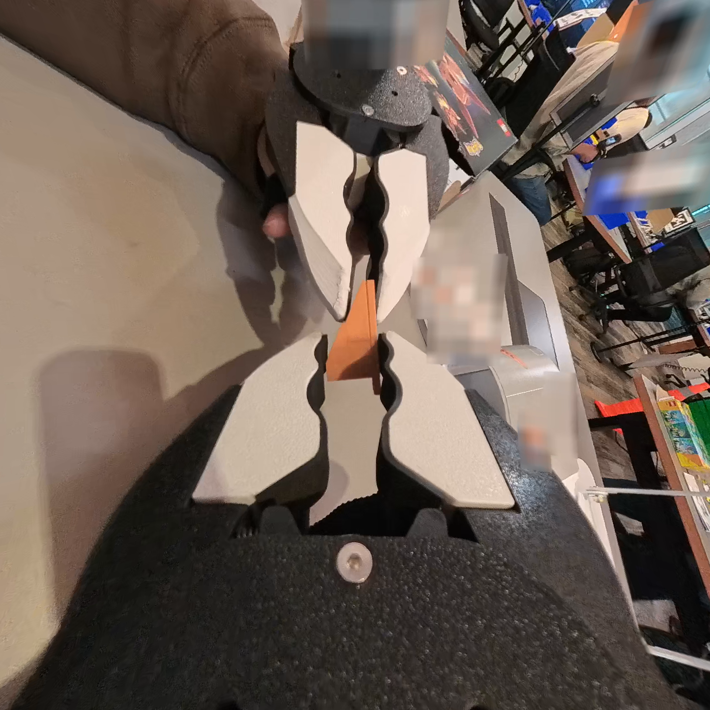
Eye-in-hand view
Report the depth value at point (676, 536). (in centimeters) Around 116.6 centimeters
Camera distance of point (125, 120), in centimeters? Around 20.8 centimeters
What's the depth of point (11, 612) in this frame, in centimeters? Around 11.3 centimeters
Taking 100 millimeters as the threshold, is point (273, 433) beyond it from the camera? No
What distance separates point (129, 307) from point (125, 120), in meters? Around 0.145 meters
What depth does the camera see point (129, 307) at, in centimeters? Around 17.0 centimeters
